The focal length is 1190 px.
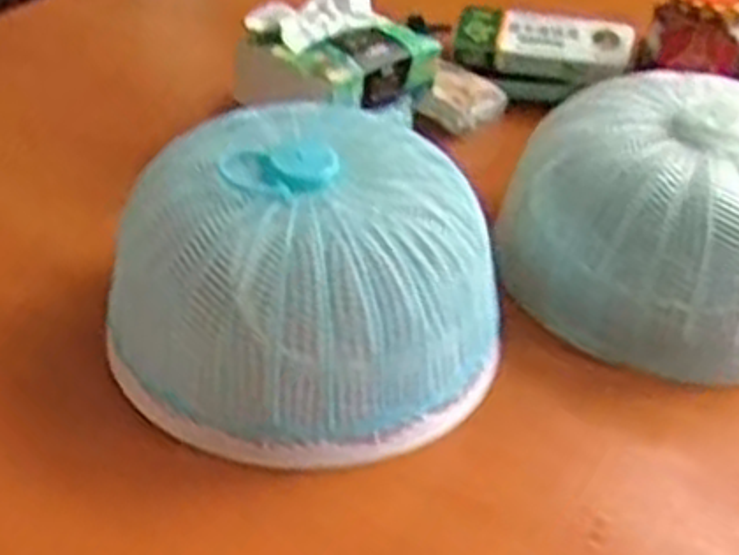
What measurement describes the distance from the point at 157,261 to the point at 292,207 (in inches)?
3.27

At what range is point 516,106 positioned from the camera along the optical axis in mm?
967

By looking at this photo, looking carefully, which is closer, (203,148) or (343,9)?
(203,148)

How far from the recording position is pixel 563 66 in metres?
0.972

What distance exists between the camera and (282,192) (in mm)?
676

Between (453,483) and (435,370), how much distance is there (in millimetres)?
65

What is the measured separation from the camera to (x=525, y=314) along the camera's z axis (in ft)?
2.560

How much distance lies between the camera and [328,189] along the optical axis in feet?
2.221

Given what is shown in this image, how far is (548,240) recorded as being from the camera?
792 mm

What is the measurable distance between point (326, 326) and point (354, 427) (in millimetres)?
61

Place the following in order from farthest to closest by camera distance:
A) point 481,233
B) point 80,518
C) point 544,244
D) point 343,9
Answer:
1. point 343,9
2. point 544,244
3. point 481,233
4. point 80,518

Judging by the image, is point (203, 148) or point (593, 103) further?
point (593, 103)

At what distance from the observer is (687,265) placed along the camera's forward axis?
74.7 centimetres

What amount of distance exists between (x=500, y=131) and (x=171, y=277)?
1.269 feet

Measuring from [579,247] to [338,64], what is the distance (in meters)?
0.221

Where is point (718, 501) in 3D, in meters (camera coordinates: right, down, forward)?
(0.199, 0.127, 0.691)

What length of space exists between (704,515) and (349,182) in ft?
0.902

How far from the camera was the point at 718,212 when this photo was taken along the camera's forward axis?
735mm

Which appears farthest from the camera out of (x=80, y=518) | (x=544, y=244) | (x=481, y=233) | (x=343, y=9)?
(x=343, y=9)

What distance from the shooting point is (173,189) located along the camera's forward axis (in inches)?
27.00

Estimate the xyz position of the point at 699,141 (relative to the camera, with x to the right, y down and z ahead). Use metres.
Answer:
(0.206, -0.085, 0.760)

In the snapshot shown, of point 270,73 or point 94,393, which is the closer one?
point 94,393

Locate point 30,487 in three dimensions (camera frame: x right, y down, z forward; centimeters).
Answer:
(-19.1, 11.8, 66.3)
